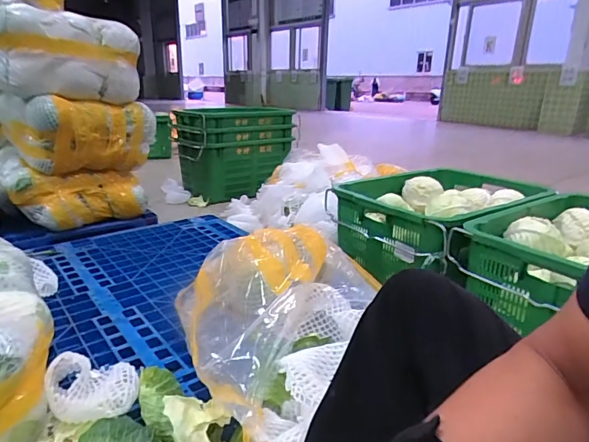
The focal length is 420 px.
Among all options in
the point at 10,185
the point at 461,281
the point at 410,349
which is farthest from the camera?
the point at 10,185

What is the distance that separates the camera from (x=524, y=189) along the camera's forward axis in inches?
60.31

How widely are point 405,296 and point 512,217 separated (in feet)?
2.419

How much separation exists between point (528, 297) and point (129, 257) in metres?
1.134

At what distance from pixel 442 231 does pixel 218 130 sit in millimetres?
1470

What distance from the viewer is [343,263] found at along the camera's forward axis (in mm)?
1051

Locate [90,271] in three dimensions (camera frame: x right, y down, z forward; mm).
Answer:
(-611, 150, 1239)

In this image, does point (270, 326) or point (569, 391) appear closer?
point (569, 391)

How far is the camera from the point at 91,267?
4.111 feet

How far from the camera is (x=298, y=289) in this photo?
877 millimetres

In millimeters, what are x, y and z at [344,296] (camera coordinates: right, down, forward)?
(105, 159, 885)

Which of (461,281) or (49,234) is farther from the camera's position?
(49,234)

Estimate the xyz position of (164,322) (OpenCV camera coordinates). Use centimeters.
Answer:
(-30.9, 24.1, 98.9)

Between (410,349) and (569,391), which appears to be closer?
(569,391)

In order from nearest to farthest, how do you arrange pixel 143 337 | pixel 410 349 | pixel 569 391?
pixel 569 391
pixel 410 349
pixel 143 337

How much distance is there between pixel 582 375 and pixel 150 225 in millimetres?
1505

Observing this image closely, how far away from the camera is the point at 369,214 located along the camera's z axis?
140.2 centimetres

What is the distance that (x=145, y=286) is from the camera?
1.162 meters

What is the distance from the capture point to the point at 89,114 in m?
1.508

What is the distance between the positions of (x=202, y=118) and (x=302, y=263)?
1.530m

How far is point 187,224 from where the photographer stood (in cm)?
161.4

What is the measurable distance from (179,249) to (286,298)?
2.250ft

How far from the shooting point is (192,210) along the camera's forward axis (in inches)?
92.17
